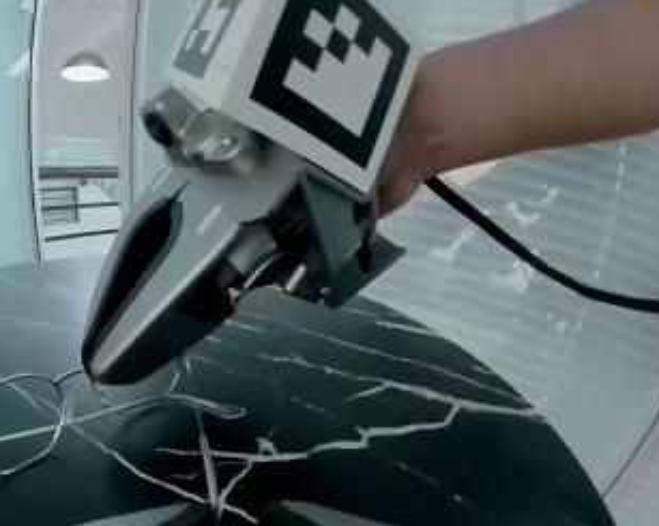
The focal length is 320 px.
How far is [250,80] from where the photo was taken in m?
0.085

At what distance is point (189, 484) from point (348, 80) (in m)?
0.172

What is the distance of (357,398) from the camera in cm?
21.4

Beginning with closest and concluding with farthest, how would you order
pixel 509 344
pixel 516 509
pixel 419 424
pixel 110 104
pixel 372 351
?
pixel 516 509
pixel 419 424
pixel 372 351
pixel 509 344
pixel 110 104

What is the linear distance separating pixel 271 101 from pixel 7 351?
0.897 feet

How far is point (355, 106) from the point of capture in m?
0.110

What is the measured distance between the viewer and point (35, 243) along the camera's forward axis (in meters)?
1.183

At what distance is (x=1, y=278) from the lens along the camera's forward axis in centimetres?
32.9

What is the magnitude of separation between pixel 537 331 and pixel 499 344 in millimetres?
61

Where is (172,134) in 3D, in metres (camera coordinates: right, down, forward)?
(-0.063, -0.058, 0.129)

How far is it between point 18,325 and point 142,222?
0.219 metres

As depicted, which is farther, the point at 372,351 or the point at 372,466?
the point at 372,351

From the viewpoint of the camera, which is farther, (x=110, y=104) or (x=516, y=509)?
(x=110, y=104)

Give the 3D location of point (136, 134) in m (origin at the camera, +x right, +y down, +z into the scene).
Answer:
(-0.450, -0.345, 0.715)

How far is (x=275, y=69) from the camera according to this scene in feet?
0.291

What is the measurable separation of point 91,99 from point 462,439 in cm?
386.4

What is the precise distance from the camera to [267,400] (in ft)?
0.624

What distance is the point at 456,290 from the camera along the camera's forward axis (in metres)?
0.519

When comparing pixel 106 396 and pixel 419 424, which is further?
pixel 419 424

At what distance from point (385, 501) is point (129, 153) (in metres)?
0.889

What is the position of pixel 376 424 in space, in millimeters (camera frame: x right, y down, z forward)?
(33, 98, 189)

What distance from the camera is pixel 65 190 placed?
1608mm

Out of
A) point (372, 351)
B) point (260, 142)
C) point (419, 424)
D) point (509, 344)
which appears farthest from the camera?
point (509, 344)
